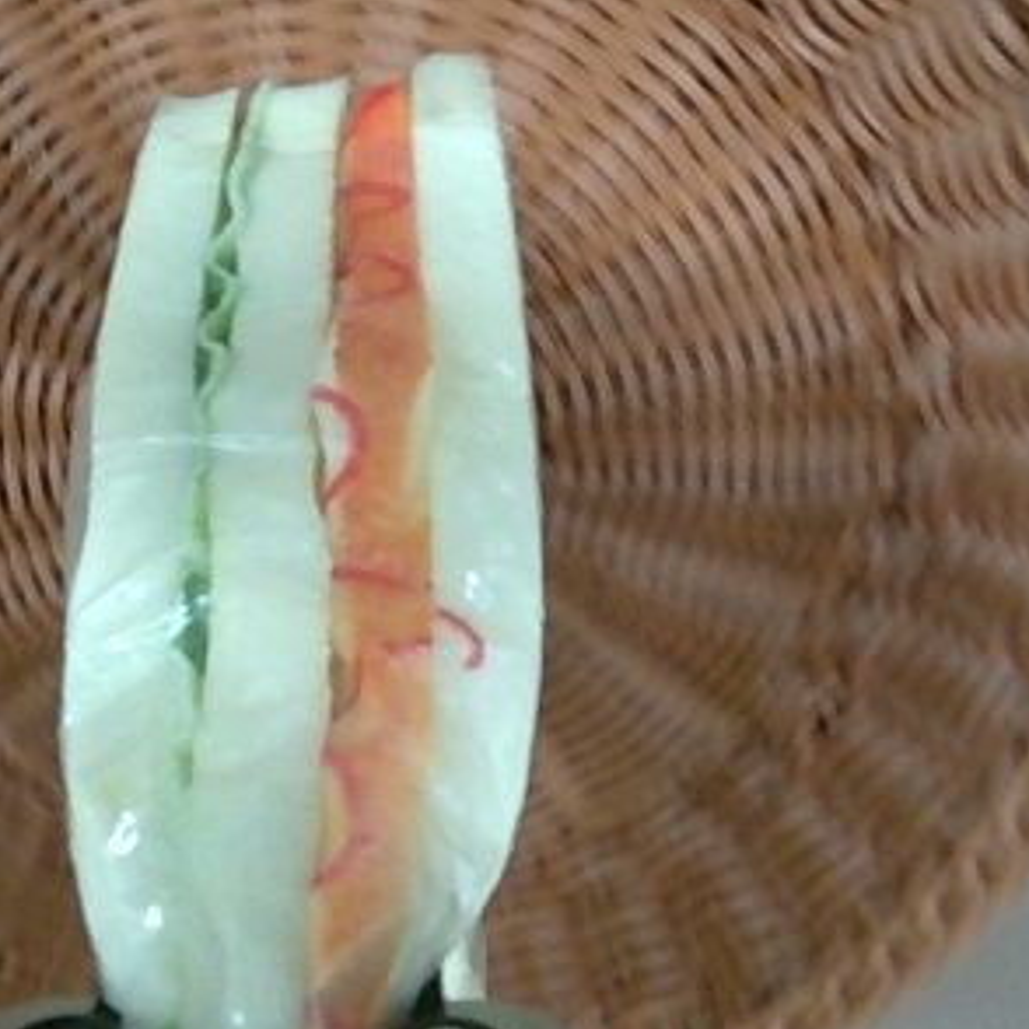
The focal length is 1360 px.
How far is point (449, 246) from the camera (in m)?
0.15
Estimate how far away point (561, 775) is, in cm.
29.5
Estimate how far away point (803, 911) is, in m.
0.27
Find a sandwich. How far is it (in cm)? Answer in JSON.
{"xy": [306, 631], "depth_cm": 12.9}
